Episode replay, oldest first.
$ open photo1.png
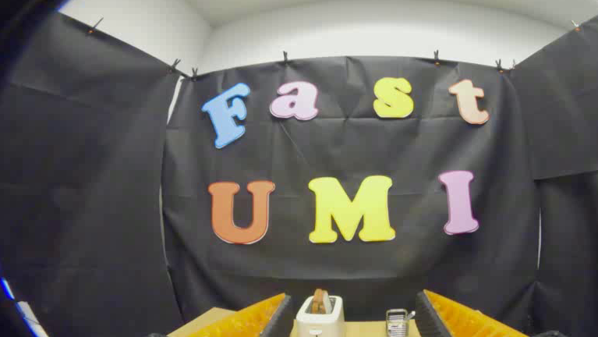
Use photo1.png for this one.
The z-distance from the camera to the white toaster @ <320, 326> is 55.5 centimetres.
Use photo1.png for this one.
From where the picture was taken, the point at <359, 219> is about 95.3 centimetres away.
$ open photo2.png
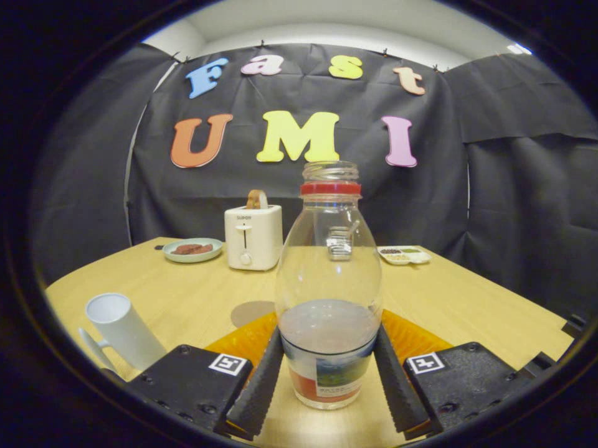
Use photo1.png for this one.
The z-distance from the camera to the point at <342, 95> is 114.9 centimetres.
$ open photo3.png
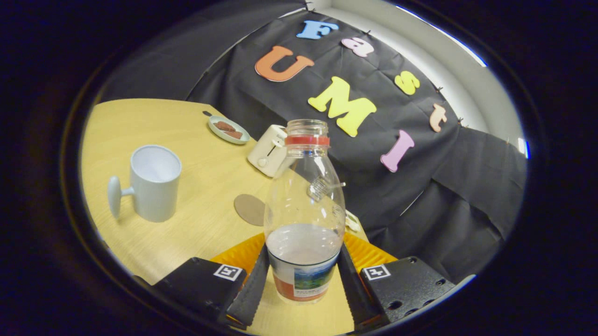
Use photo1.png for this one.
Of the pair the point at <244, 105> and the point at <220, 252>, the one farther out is the point at <244, 105>.
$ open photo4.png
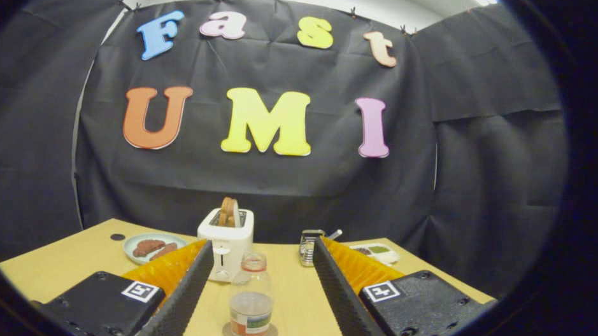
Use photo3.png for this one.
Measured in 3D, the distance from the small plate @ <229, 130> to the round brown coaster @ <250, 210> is 43.1 centimetres.
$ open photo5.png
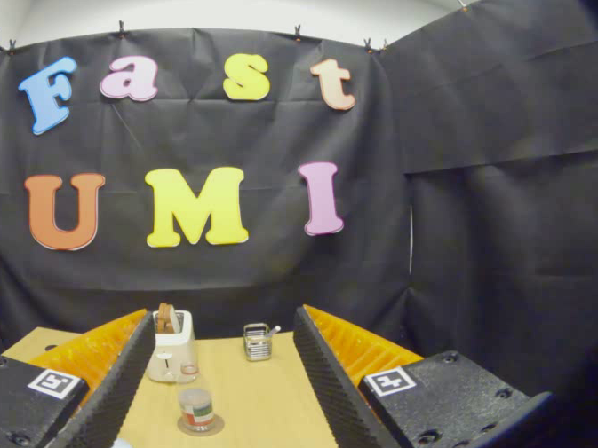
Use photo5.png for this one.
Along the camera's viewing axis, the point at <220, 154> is 95.9 centimetres out.
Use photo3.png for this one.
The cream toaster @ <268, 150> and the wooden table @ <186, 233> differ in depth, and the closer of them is the wooden table.
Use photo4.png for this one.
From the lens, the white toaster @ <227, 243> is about 38.3 centimetres away.
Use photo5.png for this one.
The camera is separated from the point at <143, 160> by 85.7 centimetres.
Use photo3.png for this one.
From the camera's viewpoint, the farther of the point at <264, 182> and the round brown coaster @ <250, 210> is the point at <264, 182>.
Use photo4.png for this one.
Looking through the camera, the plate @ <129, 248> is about 39.5 centimetres away.
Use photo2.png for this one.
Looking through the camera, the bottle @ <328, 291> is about 9.0 centimetres away.
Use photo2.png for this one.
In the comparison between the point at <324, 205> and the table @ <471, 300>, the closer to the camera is the point at <324, 205>.
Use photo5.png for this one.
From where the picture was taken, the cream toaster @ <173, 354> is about 55.3 centimetres away.
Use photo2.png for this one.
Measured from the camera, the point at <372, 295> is 9.4 centimetres away.
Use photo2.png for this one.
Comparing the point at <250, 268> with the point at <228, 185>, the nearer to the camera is the point at <250, 268>.
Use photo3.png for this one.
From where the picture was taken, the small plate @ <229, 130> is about 56.9 centimetres away.
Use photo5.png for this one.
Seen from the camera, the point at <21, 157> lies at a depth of 66.9 centimetres.
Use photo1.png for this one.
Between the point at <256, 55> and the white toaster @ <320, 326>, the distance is 160.3 centimetres.
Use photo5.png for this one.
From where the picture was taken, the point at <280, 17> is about 110.6 centimetres away.
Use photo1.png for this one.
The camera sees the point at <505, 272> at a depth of 72.7 centimetres.
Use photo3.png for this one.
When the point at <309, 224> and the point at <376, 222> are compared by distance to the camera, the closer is the point at <309, 224>.
